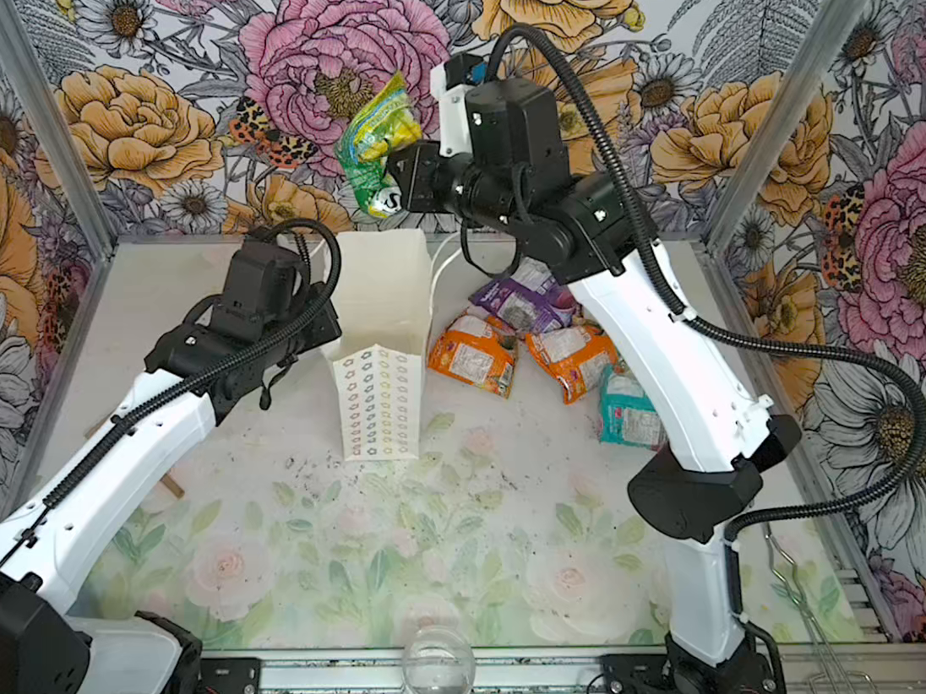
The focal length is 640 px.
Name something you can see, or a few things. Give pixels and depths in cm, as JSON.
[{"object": "clear plastic cup", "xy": [439, 664], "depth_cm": 78.6}, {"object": "aluminium front rail", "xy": [819, 685], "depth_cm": 77.2}, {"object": "metal tongs", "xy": [825, 690], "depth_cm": 76.4}]
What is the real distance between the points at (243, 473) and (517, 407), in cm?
42.9
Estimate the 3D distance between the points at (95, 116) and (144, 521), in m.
0.655
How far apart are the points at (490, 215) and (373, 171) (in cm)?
18.6
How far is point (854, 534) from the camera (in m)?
0.921
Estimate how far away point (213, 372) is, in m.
0.529
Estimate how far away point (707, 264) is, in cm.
123.1
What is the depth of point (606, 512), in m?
0.897
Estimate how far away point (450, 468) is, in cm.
93.9
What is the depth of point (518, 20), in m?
0.949
